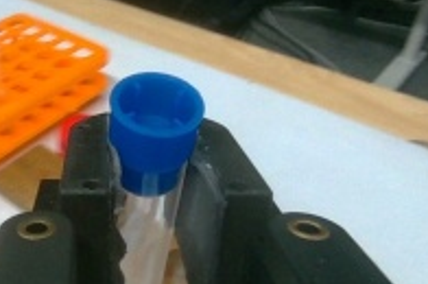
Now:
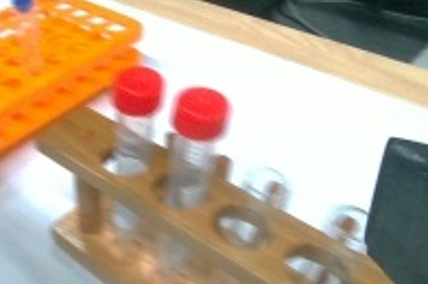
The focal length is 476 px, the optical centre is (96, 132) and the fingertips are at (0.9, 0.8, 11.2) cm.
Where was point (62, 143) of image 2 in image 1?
[17, 183]
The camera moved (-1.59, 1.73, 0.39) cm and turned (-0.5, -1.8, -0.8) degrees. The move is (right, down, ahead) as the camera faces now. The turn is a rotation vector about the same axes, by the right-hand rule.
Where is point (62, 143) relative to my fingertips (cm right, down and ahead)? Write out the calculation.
Match in image 1: (17, 183)
Lens distortion: small
Without the rotation = (17, 183) rotated by (0.5, 1.8, 0.8) degrees = (32, 178)
Disparity in y = 178 - 143 = 35 px
Pixels from centre = 178 - 132 = 46 px
Depth = (focal length * move down - pixels from centre * move ahead) / disparity = (476 * 1.73 - 46 * 0.39) / 35 = (823.48 - 17.94) / 35 = 805.54 / 35 = 23.0 cm
Right of the camera = (x - centre x) * depth / focal length = (62 - 96) * 23.0 / 476 = -1.6 cm
Down from the camera = (y - centre y) * depth / focal length = (143 - 132) * 23.0 / 476 = 0.5 cm
From the fingertips = (right, down, depth) - fingertips = (-1.6, 0.5, 23.0) - (0.9, 0.8, 11.2) = (-2.5, -0.3, 11.8) cm
Is that point where the fingertips would close? no
